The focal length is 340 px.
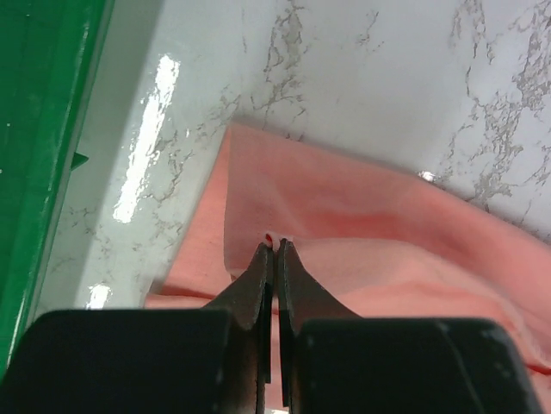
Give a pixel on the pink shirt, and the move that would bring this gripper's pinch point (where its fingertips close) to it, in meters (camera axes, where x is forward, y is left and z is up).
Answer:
(344, 199), offset (0.074, -0.044, 0.024)

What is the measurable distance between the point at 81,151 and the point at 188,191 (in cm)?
6.3

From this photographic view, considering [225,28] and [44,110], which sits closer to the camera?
[44,110]

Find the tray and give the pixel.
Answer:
(34, 129)

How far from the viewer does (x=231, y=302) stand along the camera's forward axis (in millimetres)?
82

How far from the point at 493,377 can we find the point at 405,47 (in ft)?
0.67

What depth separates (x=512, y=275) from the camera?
0.877 ft

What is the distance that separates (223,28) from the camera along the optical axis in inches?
6.90

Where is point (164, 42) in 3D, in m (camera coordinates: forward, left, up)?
(0.174, 0.060, 0.086)

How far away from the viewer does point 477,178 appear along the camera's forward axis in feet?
0.78

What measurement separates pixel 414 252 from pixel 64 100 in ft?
0.68

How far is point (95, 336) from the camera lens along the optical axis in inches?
1.28

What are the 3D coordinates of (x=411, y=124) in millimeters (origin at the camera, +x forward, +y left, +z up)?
(213, -83, 53)

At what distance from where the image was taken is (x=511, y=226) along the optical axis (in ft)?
0.83

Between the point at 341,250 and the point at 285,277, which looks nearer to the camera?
the point at 285,277

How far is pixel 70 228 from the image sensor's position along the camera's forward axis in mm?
206

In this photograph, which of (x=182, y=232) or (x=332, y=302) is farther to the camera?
(x=182, y=232)

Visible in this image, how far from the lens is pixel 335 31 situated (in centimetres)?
18.4

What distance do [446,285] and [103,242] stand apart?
0.24 meters
